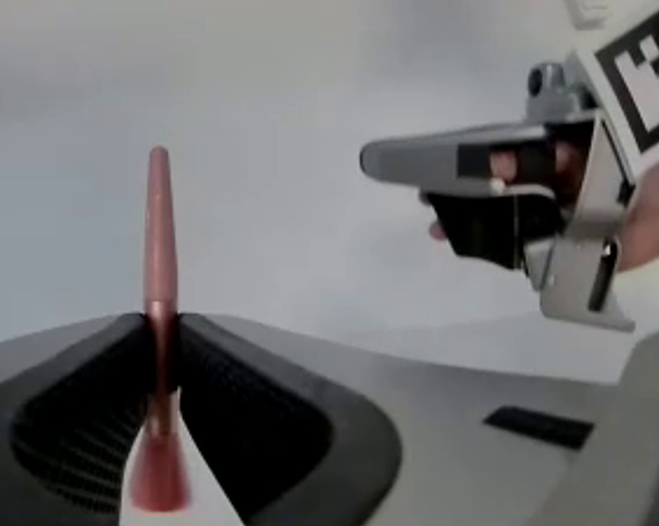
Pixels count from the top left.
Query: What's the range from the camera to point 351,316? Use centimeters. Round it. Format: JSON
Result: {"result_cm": 78}
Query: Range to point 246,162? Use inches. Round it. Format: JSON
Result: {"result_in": 27}
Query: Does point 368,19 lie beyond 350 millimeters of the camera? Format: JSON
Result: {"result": true}
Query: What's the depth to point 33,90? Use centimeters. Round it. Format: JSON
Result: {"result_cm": 63}
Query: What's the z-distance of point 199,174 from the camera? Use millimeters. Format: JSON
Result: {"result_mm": 698}
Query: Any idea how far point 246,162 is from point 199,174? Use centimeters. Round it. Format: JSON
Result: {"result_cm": 11}
